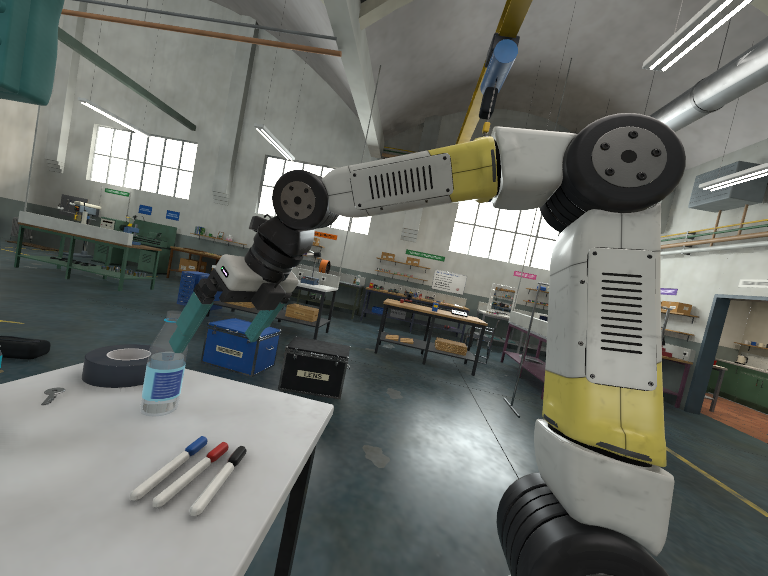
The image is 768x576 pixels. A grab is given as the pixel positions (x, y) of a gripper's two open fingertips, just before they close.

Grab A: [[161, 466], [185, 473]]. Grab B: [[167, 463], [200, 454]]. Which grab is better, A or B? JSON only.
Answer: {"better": "A", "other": "slips"}

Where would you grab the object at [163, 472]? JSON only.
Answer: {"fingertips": [[170, 457], [195, 466]]}

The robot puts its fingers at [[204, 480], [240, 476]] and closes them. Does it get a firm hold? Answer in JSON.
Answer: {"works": true}

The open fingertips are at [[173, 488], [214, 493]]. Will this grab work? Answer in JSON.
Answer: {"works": false, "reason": "finger_hits_object"}

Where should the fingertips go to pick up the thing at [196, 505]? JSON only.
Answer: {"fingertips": [[208, 478], [232, 483]]}

